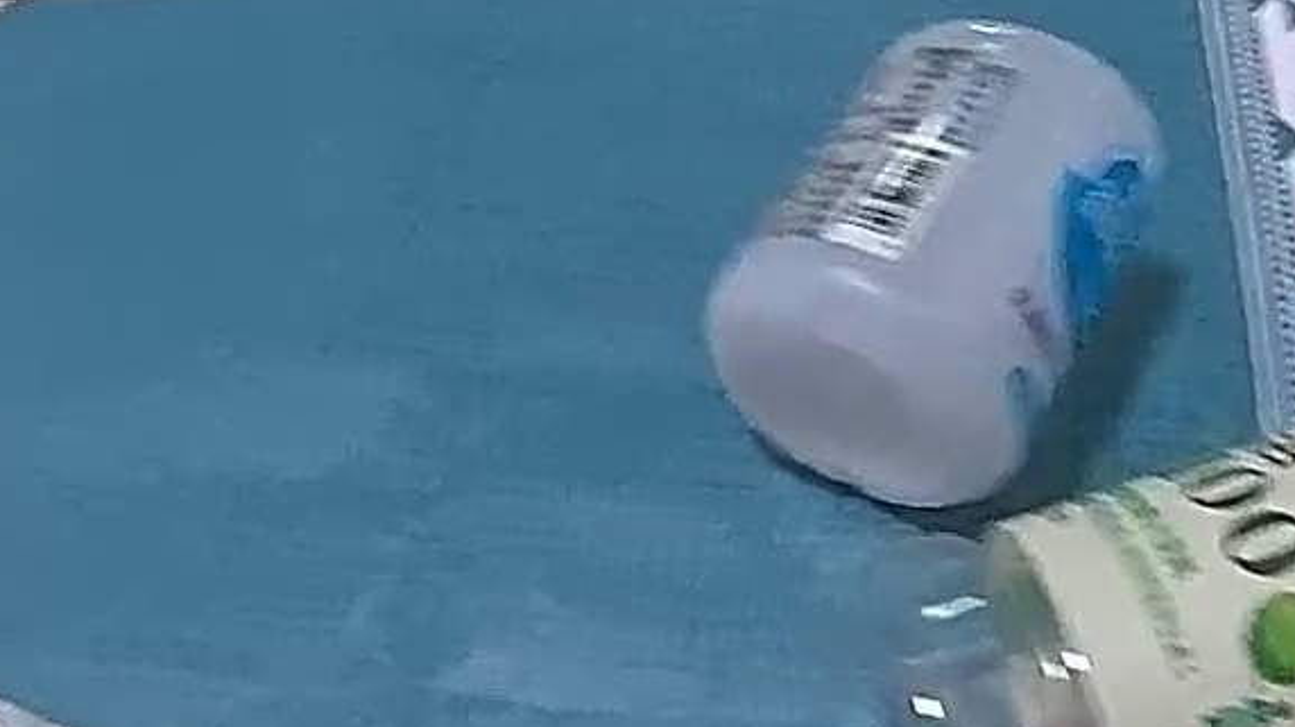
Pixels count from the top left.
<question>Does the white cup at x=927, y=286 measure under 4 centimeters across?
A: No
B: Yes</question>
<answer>A</answer>
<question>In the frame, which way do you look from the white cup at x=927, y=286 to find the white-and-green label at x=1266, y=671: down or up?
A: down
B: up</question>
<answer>A</answer>
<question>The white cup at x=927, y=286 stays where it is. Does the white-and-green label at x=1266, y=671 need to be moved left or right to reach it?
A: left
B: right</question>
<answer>A</answer>
